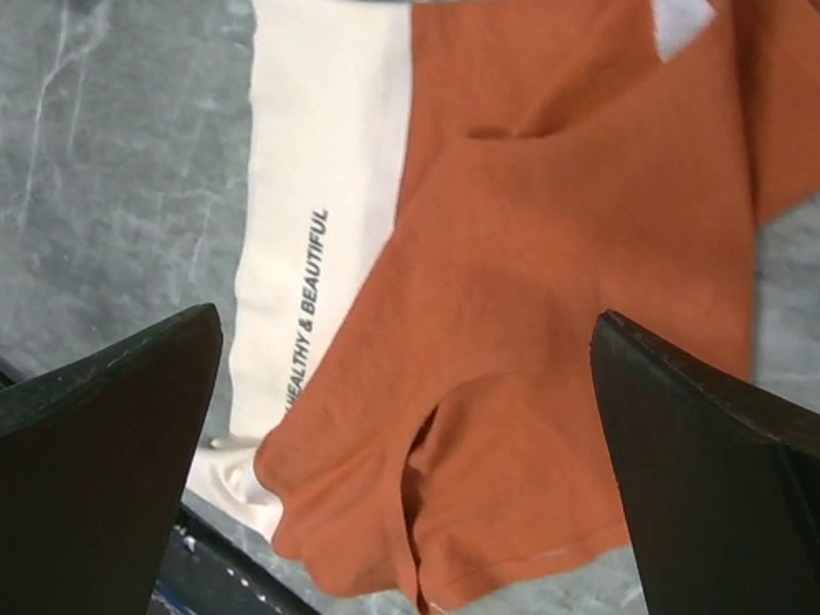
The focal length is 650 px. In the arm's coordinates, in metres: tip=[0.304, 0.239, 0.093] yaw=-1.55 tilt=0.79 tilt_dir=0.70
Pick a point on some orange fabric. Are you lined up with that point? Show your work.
Orange fabric: pixel (589, 177)
Going straight down, the gripper lands at: (538, 241)
Offset right in the picture: about 0.020 m
Offset up in the picture: about 0.025 m
Picture right, in the arm's axes = (cos(yaw), sin(yaw)) = (cos(-1.55), sin(-1.55)) = (0.021, -1.000)
Picture up, in the arm's axes = (-sin(yaw), cos(yaw)) = (1.000, 0.021)
Move = offset right * picture right + offset up * picture up = 0.020 * (0.021, -1.000) + 0.025 * (1.000, 0.021) = (0.025, -0.019) m
Target = tip + move = (0.304, 0.239) + (0.025, -0.019) = (0.329, 0.220) m
Distance to move = sqrt(0.025^2 + (-0.019)^2) = 0.031 m
Lined up (within 0.02 m)? 0.031 >= 0.02, so no
